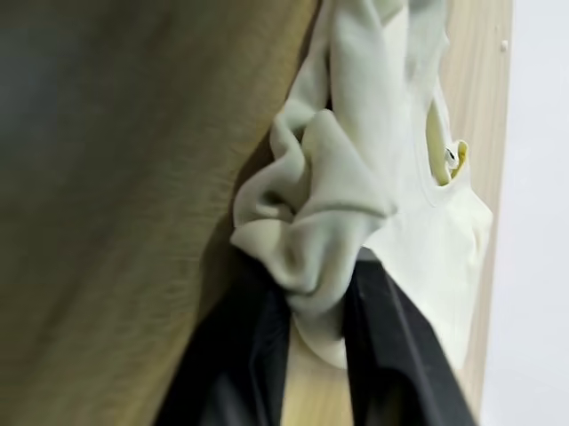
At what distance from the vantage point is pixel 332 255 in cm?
6.7

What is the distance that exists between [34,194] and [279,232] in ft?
0.195

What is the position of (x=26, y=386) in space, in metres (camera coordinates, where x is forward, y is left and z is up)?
(0.068, 0.068, -0.041)

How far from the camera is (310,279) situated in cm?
6.7

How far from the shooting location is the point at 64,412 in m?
0.074

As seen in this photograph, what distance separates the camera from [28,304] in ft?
0.219

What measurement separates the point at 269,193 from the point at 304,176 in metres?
0.011

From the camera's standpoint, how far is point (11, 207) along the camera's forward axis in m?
0.062

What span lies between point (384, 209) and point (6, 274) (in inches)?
3.70

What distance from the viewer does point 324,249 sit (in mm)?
67

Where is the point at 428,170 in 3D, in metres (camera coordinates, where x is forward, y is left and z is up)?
(0.204, -0.105, 0.044)

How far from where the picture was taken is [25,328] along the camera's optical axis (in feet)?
0.220

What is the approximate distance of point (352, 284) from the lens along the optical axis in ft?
0.207

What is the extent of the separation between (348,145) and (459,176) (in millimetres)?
212

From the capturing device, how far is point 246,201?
0.080 m

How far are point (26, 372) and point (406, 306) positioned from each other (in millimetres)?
97

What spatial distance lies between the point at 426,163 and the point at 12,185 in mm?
220

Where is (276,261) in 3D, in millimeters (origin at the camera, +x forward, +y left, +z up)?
(68, 3, -8)
